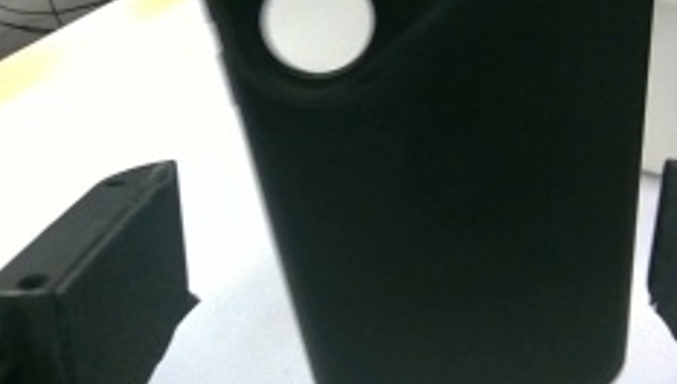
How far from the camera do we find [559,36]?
11.1 cm

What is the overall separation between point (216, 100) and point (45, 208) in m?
0.116

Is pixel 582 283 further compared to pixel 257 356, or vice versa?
pixel 257 356

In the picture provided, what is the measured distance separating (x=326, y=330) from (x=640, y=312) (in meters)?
0.163

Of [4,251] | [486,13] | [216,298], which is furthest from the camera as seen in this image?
[4,251]

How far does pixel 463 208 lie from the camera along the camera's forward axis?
0.422 feet

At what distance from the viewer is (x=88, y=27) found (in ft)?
1.686

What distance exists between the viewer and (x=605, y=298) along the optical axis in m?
0.142

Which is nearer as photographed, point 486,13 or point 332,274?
point 486,13

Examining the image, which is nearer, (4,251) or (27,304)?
(27,304)

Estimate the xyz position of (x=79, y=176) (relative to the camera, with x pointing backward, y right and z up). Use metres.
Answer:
(-0.347, -0.139, 0.009)

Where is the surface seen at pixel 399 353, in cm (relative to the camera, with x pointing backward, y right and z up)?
(-14.6, 1.4, -3.7)

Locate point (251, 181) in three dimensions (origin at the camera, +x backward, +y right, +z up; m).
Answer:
(-0.329, -0.045, 0.006)

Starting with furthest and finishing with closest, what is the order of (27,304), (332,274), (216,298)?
(216,298) > (332,274) > (27,304)

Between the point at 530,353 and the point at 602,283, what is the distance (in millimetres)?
24

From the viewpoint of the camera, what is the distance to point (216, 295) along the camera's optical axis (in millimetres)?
277

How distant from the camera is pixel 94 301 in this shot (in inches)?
2.99

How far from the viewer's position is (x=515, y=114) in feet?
0.391

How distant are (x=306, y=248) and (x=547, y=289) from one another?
0.180 ft

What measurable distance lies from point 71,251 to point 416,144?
6.6 centimetres

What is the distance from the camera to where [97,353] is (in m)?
0.077

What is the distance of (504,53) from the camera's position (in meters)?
0.112

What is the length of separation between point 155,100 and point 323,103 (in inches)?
12.04
